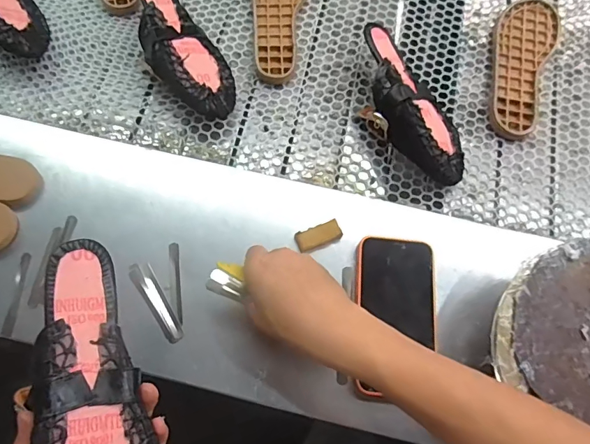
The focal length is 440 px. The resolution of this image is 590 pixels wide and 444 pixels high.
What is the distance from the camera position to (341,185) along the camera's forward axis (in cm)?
54.2

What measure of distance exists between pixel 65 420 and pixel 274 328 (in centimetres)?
16.3

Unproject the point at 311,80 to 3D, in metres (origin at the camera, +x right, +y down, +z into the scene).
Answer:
(0.020, -0.187, 0.590)

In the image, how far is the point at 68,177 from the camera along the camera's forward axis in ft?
1.604

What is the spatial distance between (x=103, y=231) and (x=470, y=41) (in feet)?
1.785

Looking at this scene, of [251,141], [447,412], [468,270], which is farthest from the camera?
[251,141]

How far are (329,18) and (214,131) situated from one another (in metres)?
0.240

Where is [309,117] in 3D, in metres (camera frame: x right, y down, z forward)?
(0.017, -0.134, 0.570)

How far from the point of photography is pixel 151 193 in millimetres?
494

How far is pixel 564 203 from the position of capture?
562 mm

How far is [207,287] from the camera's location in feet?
1.494

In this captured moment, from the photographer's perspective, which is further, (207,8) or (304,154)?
(207,8)

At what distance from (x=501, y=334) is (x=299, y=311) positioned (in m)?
0.192

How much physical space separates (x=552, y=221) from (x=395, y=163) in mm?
197

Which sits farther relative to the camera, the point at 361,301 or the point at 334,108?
the point at 334,108

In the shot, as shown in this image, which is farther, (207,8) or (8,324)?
(207,8)

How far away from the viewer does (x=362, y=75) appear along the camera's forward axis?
1.929 feet

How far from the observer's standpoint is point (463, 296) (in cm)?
48.3

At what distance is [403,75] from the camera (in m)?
0.546

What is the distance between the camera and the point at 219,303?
45.0 centimetres

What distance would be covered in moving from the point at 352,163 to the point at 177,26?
275 millimetres

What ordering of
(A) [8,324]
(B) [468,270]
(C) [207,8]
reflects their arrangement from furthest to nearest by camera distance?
(C) [207,8] → (B) [468,270] → (A) [8,324]

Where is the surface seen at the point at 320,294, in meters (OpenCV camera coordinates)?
(0.020, 0.058, 0.353)
